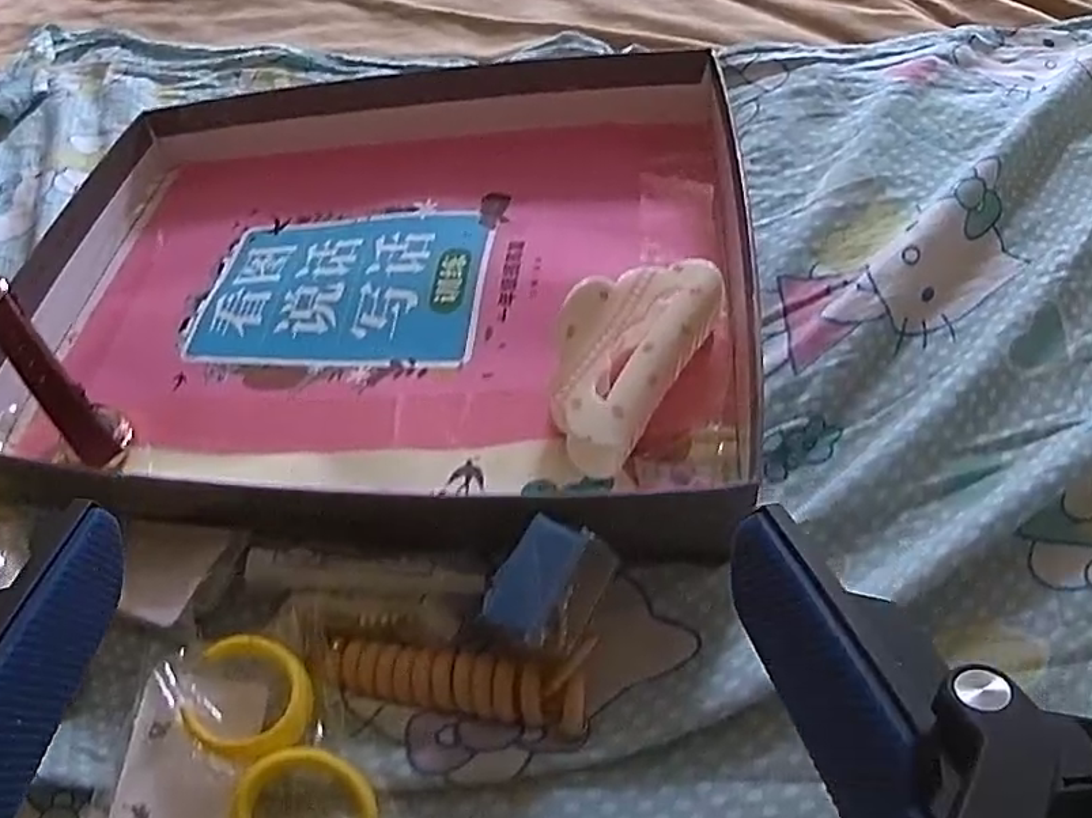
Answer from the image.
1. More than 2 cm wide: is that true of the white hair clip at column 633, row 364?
Yes.
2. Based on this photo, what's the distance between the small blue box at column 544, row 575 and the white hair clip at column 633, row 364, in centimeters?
About 7.7 cm.
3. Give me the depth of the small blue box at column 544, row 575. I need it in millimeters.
About 196 mm.
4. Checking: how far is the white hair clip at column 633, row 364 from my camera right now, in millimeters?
About 246 mm.
